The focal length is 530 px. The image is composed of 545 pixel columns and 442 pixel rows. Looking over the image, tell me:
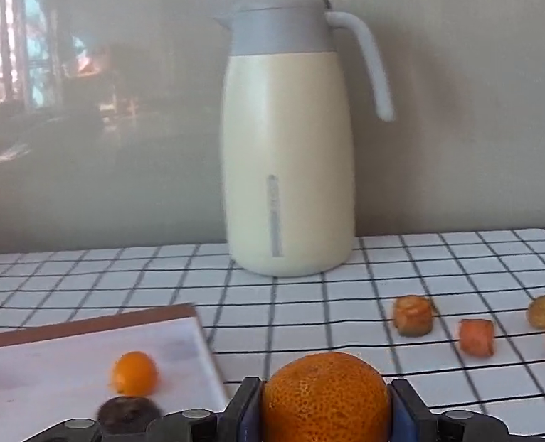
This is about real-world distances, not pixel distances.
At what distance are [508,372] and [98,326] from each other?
304 millimetres

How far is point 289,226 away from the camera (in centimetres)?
51.4

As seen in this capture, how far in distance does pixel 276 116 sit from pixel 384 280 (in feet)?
0.627

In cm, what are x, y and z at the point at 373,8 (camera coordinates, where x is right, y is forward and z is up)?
(11.4, 59.1, 25.4)

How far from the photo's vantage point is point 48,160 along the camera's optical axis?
2.191 feet

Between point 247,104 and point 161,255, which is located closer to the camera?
point 247,104

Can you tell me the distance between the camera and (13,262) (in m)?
0.631

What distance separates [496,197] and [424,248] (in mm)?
145

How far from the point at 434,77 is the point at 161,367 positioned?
0.456 metres

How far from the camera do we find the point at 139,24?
2.008ft

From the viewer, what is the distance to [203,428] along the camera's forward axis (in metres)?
0.100

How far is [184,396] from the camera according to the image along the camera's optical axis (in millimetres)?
349

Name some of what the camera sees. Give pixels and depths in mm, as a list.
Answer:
- dark fruit (129, 413): 295 mm
- rough-skinned mandarin (326, 416): 123 mm
- small brownish fruit (543, 311): 392 mm
- cream jug (289, 143): 497 mm
- brown-walled tray (9, 341): 357 mm

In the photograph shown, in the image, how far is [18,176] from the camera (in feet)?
2.218

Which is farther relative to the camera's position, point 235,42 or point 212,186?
point 212,186

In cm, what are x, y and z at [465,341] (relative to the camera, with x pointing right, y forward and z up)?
(14.3, 37.1, -8.9)

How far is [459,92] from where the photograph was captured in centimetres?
61.2

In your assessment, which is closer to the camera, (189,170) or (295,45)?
(295,45)
